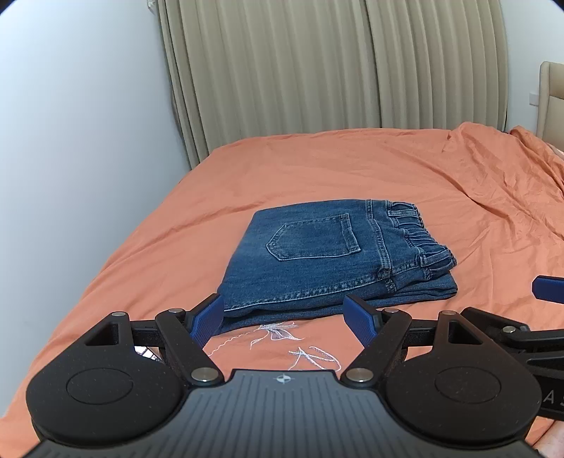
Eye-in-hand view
1. Please report how much more distance separates the camera from the spot at pixel (139,82) than from the white wall at (71,159).
32.9 centimetres.
2. From the camera's viewpoint, is the spot at pixel (185,79) closer in than the orange bedspread at (353,166)? Write 1 for yes and 0 for no.
0
3. camera to the spot at pixel (91,183) distance pls
86.4 centimetres.
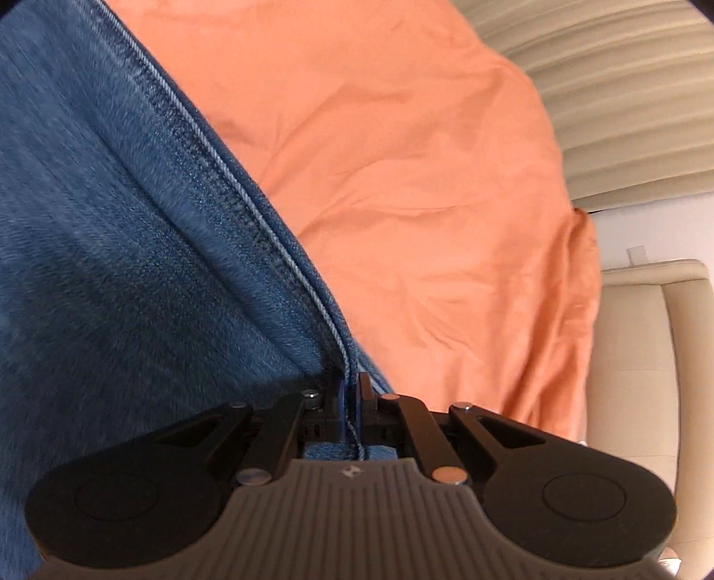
4. Please report how much more distance separates the camera from the spot at pixel (492,244) than from the orange sheet at (402,156).
8.9 centimetres.
5. From the camera's viewpoint, is the spot at pixel (92,348) closer in than the spot at pixel (380,235)? Write 1 for yes and 0 for no.
1
6. camera to the spot at pixel (481,381) distance pls
28.7 centimetres.
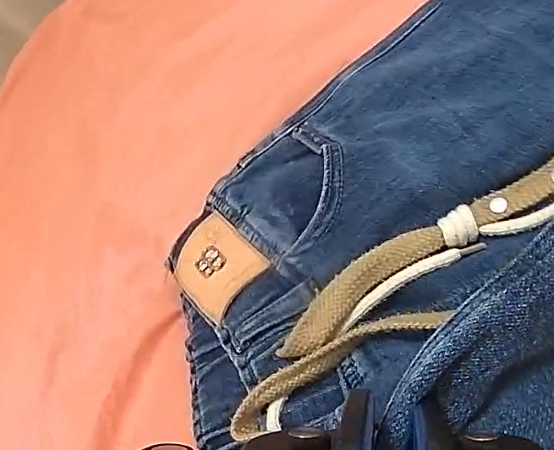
7. Please report how much more distance separates the camera from the spot at pixel (14,8) than from the spot at pixel (5,402).
81.5 centimetres.
8. From the camera's viewpoint, is the tan drawstring at (397,266) closer in than the spot at pixel (362,42)? Write 1 for yes and 0 for no.
1
9. camera to the spot at pixel (128,204) distance pls
48.6 centimetres.
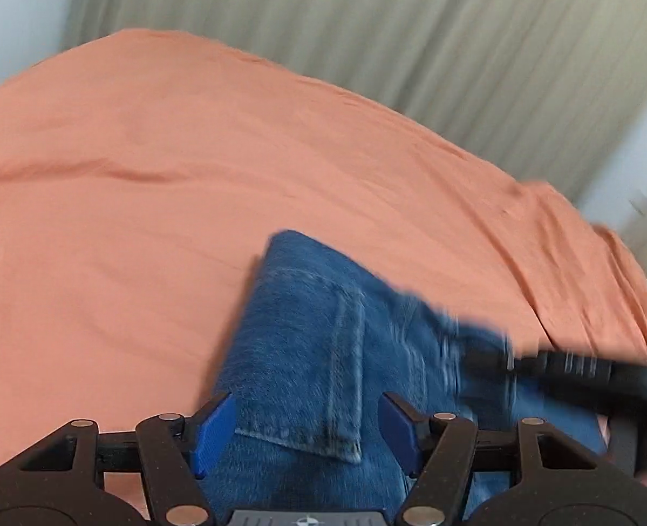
10. Please report how much more distance separates the camera from the beige curtain at (359,23) than from the spot at pixel (49,285).
103.7 centimetres.
11. From the camera's viewpoint, is the spot at pixel (356,91) closer in than the spot at pixel (425,247)? Write 1 for yes and 0 for no.
0
12. camera to the spot at pixel (335,34) distance pls
127.0 centimetres.
